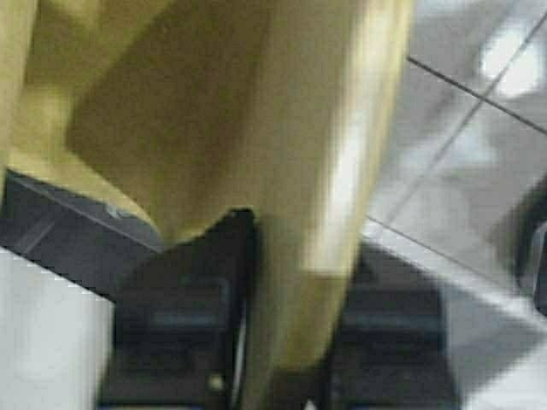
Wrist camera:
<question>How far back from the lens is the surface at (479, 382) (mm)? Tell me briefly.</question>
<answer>The camera sees the surface at (479, 382) at a depth of 1159 millimeters.</answer>
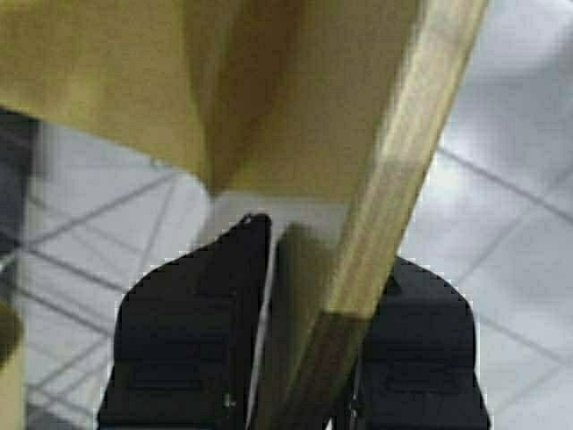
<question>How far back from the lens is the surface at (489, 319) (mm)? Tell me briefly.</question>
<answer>The camera sees the surface at (489, 319) at a depth of 1111 millimeters.</answer>
